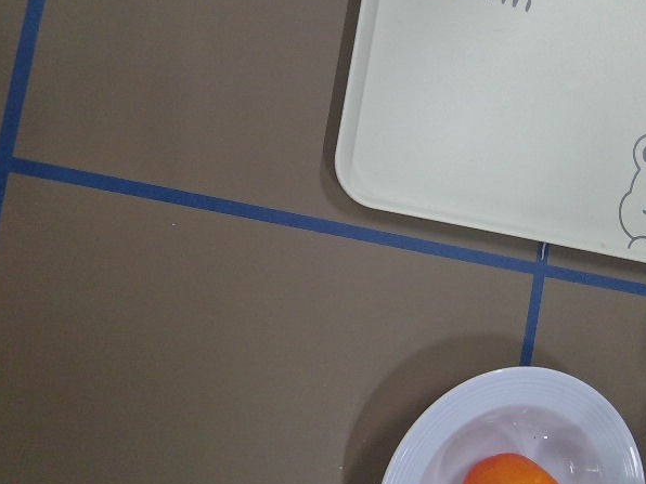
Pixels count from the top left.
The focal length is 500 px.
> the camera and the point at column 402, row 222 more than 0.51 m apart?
No.
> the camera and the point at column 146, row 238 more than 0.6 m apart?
No.
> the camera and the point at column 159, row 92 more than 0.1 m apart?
Yes.
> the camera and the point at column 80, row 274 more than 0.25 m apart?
Yes.
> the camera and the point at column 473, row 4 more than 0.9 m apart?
No.
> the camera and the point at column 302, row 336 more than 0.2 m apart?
Yes.
